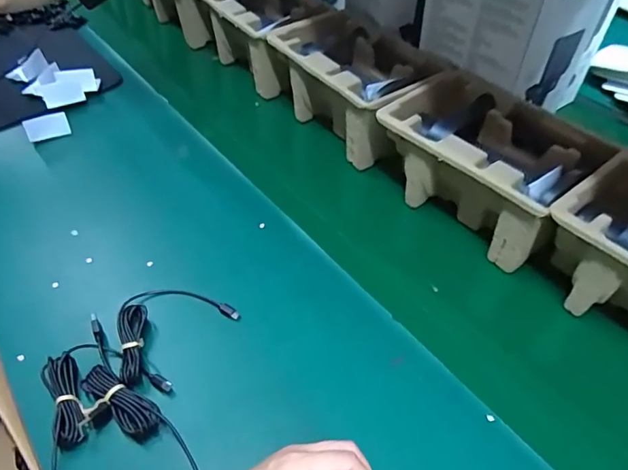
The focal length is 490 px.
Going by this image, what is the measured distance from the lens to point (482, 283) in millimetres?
573

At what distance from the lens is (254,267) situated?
0.561 meters

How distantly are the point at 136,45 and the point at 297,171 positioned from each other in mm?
573

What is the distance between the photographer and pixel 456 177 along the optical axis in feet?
1.871

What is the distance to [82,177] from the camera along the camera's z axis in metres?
0.691

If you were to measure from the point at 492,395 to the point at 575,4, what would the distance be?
431 mm

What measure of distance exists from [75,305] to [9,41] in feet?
2.227

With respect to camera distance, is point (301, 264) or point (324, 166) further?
point (324, 166)

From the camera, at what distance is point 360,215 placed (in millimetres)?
673

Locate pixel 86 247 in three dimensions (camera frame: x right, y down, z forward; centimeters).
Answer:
(-27.1, 1.6, 56.8)

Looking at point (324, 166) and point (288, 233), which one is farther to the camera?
point (324, 166)

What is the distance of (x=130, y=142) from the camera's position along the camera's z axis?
731 mm

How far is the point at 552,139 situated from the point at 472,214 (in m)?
0.114

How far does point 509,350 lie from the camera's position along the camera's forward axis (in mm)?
544

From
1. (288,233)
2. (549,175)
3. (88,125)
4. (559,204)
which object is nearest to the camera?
(559,204)

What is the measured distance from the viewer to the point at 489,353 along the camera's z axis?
1.815 feet

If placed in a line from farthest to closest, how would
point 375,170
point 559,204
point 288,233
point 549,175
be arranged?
point 375,170 > point 288,233 > point 549,175 > point 559,204

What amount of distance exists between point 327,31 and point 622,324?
1.733ft

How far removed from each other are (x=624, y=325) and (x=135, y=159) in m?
0.639

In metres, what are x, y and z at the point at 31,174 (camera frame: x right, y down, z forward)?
(-0.411, -0.087, 0.697)

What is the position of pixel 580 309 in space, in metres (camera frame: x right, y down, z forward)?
(0.268, 0.078, 0.507)

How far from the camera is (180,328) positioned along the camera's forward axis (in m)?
0.502

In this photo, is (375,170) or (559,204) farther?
(375,170)
